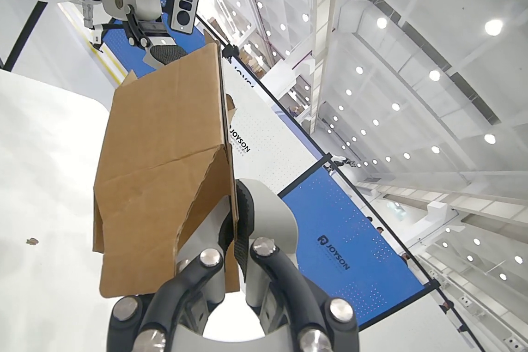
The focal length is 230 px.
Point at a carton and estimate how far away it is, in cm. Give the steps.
Location: (162, 148)
Endpoints: (97, 169), (231, 170)
Size in the image = √((231 − 97)² + (170 − 169)²) = 134 px
True size ≈ 6.9 cm
Depth = focal length × true size ÷ size in the image = 230 × 6.9 ÷ 134 = 11.8 cm
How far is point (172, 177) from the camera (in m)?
0.100
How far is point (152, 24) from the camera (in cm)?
24.4
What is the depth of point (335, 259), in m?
1.827
